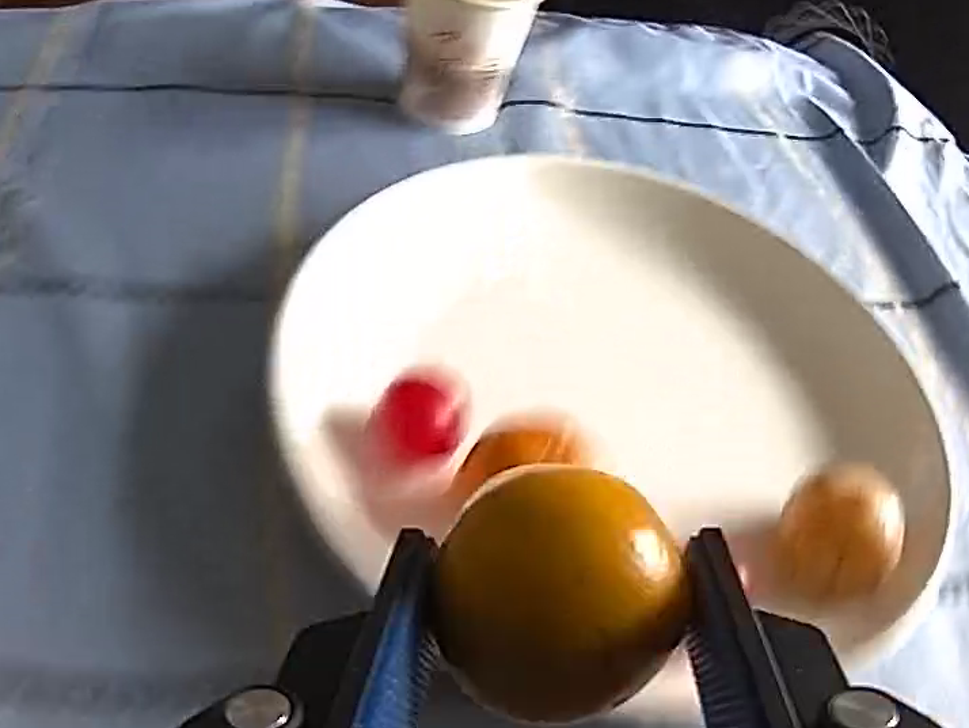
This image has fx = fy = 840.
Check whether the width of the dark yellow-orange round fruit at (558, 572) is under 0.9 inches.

no

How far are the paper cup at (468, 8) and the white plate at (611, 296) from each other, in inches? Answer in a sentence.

The estimated distance from the white plate at (611, 296) to the paper cup at (468, 8) is 6.2 inches.

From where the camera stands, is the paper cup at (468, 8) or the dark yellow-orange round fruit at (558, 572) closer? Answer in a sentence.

Of the dark yellow-orange round fruit at (558, 572) and the paper cup at (468, 8), the one nearer the lens is the dark yellow-orange round fruit.

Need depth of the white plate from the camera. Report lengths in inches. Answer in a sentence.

The z-distance from the camera to the white plate is 14.4 inches.

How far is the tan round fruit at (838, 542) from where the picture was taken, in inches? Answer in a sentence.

In camera coordinates, the tan round fruit at (838, 542) has a depth of 10.3 inches.

